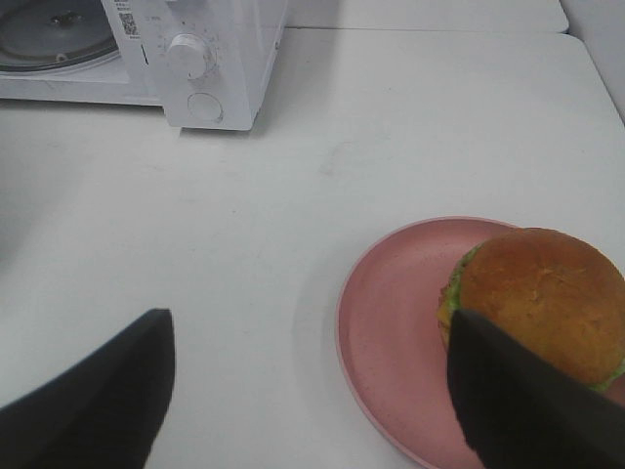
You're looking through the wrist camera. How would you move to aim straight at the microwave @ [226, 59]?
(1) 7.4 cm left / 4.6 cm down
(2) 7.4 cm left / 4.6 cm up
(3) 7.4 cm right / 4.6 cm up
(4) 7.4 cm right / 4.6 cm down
(2) 7.4 cm left / 4.6 cm up

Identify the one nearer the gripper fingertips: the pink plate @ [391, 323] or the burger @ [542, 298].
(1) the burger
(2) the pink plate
(1) the burger

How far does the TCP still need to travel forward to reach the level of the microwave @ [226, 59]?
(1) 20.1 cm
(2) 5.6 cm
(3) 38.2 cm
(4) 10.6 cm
(3) 38.2 cm

